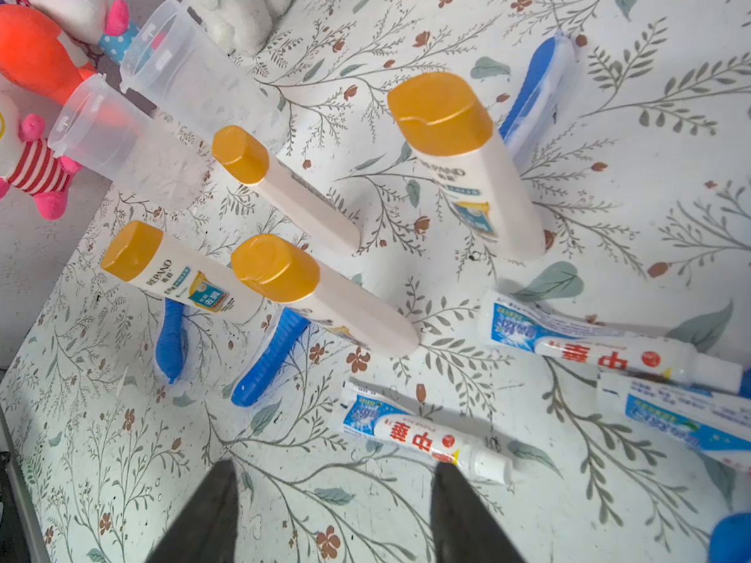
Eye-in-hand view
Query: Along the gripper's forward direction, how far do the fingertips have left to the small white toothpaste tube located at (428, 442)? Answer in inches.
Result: 3.4 inches.
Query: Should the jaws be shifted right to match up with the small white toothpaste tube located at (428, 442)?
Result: Yes.
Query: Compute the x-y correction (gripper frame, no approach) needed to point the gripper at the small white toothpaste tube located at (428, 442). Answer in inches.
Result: Right: 1.8 inches, down: 3.4 inches.
